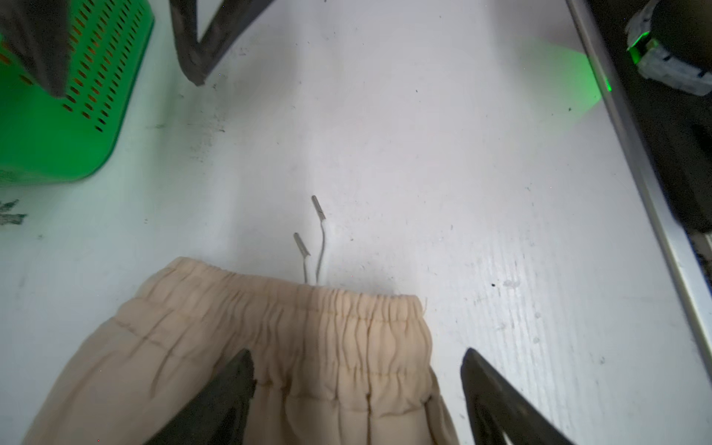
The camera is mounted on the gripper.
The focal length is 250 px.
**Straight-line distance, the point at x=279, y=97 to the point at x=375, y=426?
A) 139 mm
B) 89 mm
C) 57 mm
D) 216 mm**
D) 216 mm

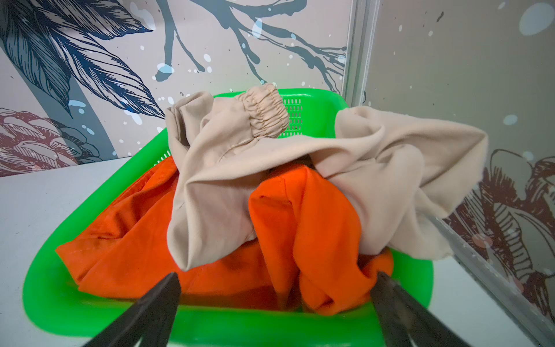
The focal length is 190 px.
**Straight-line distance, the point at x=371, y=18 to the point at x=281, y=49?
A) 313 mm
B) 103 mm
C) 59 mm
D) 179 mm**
D) 179 mm

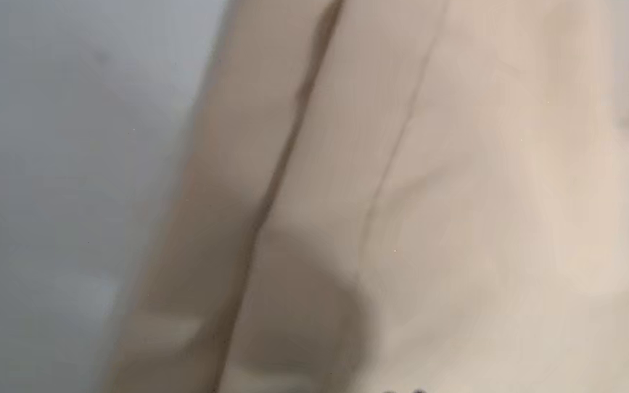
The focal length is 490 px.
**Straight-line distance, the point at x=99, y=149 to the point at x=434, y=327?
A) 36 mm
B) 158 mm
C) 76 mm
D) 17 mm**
C) 76 mm

